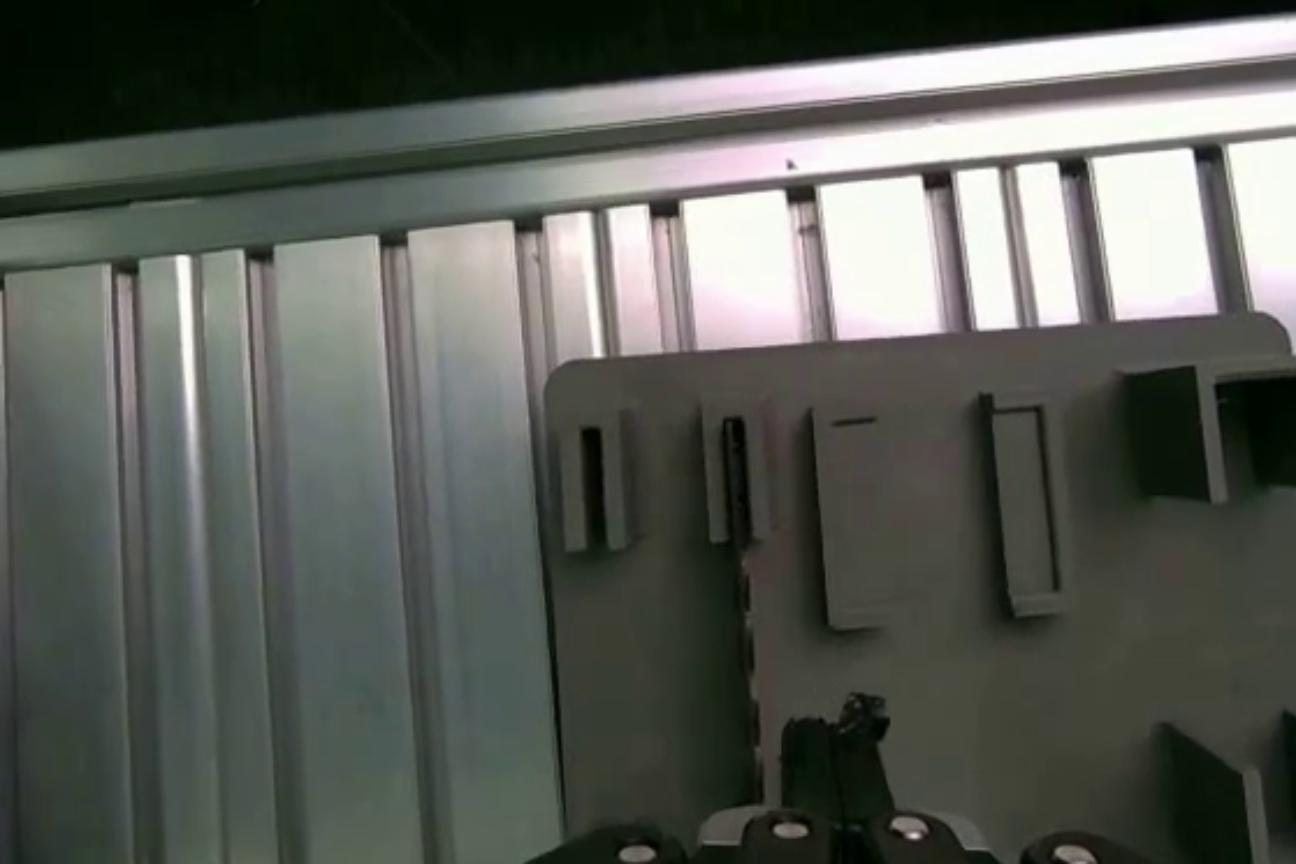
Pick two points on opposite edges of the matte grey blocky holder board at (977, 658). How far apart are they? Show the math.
Physical span ≈ 13.4 cm
Edges: (955, 337), (989, 833)
Apparent span = √((989 - 955)² + (833 - 337)²) = 497 px
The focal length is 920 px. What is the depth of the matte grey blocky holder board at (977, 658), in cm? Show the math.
Distance from the camera = focal length × physical span / apparent span = 920 × 13.4 / 497 = 24.8 cm
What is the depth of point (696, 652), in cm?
24.8
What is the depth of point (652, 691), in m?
0.25
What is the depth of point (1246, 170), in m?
0.26
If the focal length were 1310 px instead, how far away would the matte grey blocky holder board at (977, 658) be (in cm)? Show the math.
Distance from the camera = focal length × physical span / apparent span = 1310 × 13.4 / 497 = 35.3 cm
